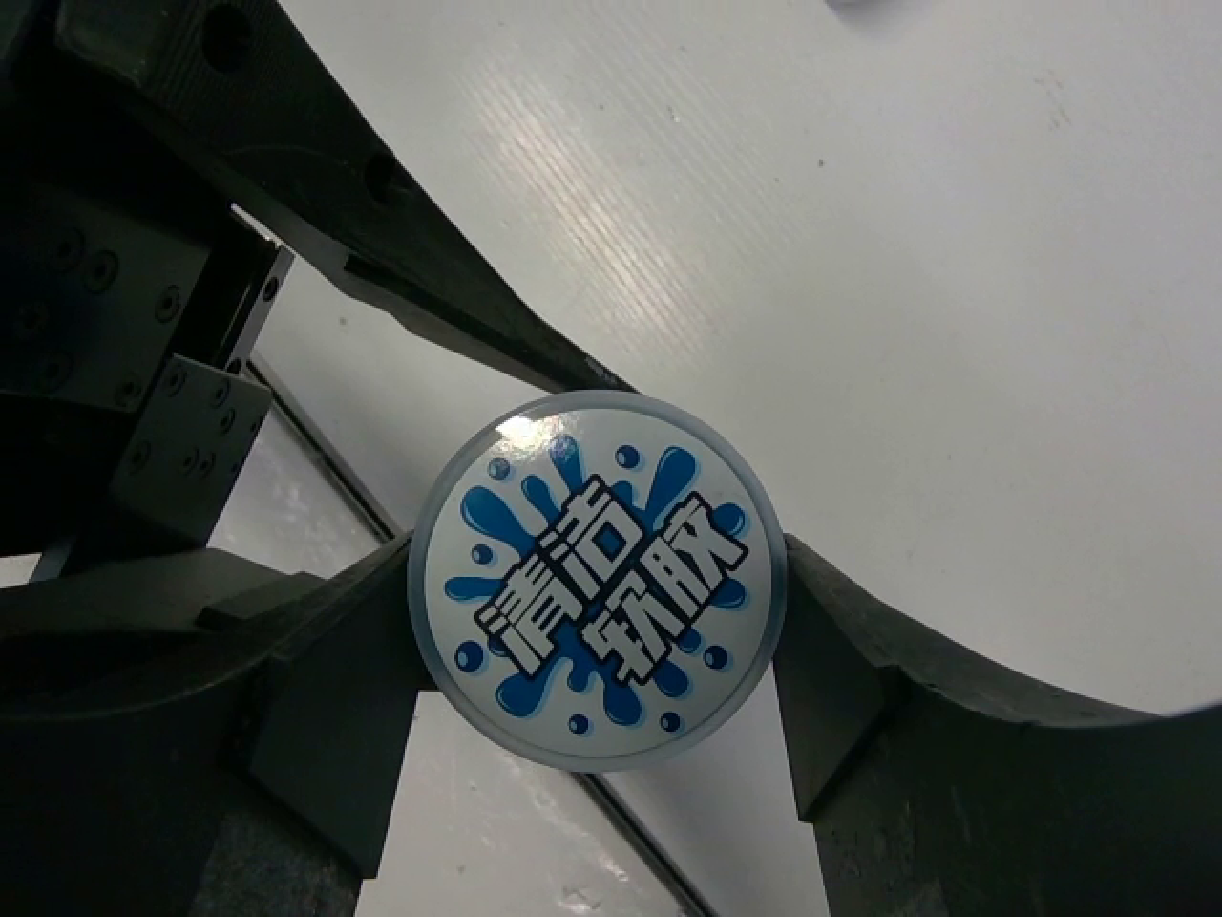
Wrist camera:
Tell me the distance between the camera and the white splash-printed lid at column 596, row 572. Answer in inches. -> 4.9 in
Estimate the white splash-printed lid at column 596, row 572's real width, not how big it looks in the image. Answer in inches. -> 2.5 in
